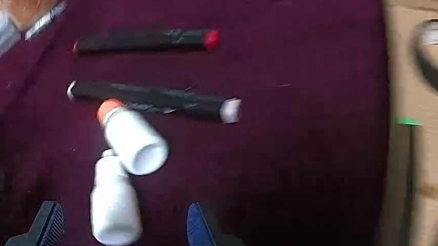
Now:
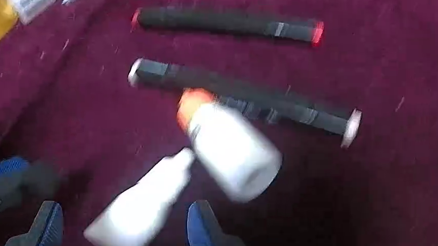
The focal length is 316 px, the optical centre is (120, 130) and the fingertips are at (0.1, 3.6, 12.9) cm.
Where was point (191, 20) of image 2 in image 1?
[114, 42]
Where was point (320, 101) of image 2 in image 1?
[208, 94]
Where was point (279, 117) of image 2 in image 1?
[174, 112]
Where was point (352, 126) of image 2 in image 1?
[228, 110]
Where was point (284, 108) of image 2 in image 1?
[174, 104]
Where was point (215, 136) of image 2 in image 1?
[118, 132]
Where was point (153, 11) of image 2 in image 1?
[89, 39]
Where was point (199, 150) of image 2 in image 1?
[110, 145]
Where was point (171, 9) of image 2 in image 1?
[103, 36]
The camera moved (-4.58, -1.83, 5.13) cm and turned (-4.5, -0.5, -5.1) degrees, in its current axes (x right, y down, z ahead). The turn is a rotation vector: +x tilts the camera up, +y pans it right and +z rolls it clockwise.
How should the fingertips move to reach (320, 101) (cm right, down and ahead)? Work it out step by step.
Same point in image 1: (208, 94)
Lens distortion: too large to triangulate
Estimated depth ≈ 13.9 cm
Right of the camera ≈ 10.3 cm
Down from the camera ≈ -1.5 cm
From the fingertips = (right, down, depth) − fingertips = (10.3, -1.5, 13.9) − (0.1, 3.6, 12.9) = (10.2, -5.1, 1.0) cm
Between the fingers? no
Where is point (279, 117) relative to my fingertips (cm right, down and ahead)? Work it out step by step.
Same point in image 1: (174, 112)
Lens distortion: too large to triangulate
Estimated depth ≈ 15.0 cm
Right of the camera ≈ 8.3 cm
Down from the camera ≈ -0.7 cm
From the fingertips = (right, down, depth) − fingertips = (8.3, -0.7, 15.0) − (0.1, 3.6, 12.9) = (8.2, -4.3, 2.1) cm
Between the fingers? no
